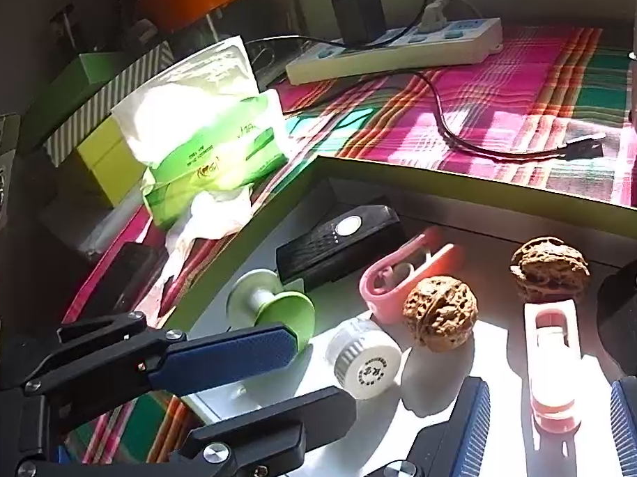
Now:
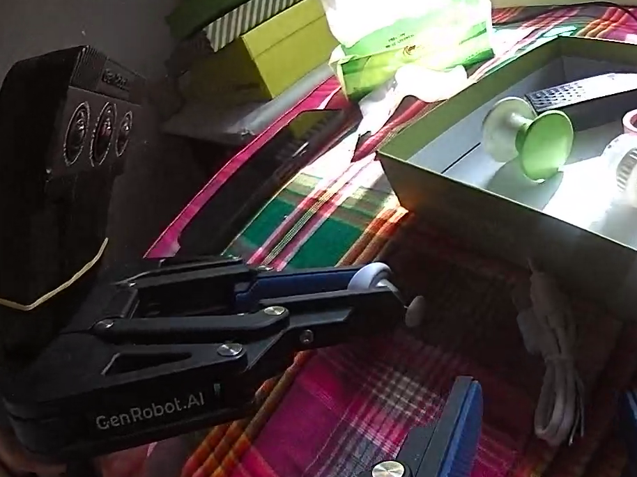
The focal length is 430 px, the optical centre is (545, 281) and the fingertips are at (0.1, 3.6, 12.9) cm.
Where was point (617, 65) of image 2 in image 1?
[380, 188]
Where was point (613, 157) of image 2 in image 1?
[331, 353]
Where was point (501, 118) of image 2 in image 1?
[242, 299]
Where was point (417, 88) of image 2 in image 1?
[205, 226]
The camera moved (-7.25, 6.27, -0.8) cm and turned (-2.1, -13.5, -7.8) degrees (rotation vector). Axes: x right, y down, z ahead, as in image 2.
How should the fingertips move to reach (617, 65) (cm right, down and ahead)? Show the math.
Same point in image 1: (380, 188)
Lens distortion: too large to triangulate
Estimated depth ≈ 22.9 cm
Right of the camera ≈ 4.3 cm
Down from the camera ≈ -12.8 cm
Offset = (right, down, depth) − fingertips = (4.3, -12.8, 22.9) − (0.1, 3.6, 12.9) = (4.2, -16.4, 10.0) cm
Between the fingers? no
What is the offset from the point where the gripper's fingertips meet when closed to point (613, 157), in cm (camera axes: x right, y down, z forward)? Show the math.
Same point in image 1: (331, 353)
Lens distortion: too large to triangulate
Estimated depth ≈ 16.4 cm
Right of the camera ≈ 2.7 cm
Down from the camera ≈ -4.9 cm
Offset = (right, down, depth) − fingertips = (2.7, -4.9, 16.4) − (0.1, 3.6, 12.9) = (2.6, -8.5, 3.5) cm
Between the fingers? no
